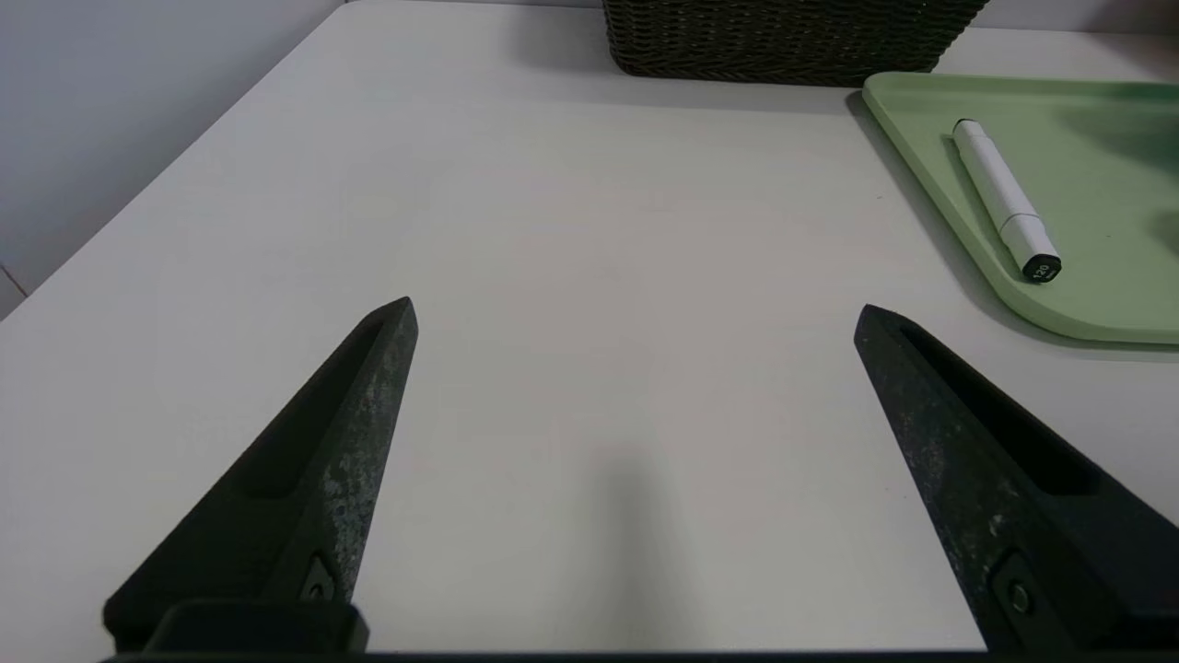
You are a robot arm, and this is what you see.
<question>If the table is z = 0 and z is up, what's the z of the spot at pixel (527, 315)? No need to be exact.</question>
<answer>The spot at pixel (527, 315) is 0 cm above the table.</answer>
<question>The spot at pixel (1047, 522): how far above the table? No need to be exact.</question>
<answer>The spot at pixel (1047, 522) is 11 cm above the table.</answer>
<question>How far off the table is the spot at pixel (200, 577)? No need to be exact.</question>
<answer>Relative to the table, the height of the spot at pixel (200, 577) is 11 cm.</answer>
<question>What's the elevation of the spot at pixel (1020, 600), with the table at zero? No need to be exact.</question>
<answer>The spot at pixel (1020, 600) is 10 cm above the table.</answer>
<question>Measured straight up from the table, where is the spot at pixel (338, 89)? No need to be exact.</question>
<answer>The spot at pixel (338, 89) is 0 cm above the table.</answer>
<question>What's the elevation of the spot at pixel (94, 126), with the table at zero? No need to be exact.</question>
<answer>Measured up from the table, the spot at pixel (94, 126) is at 2 cm.</answer>
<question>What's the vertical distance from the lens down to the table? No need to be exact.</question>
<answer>The camera is 17 cm above the table.</answer>
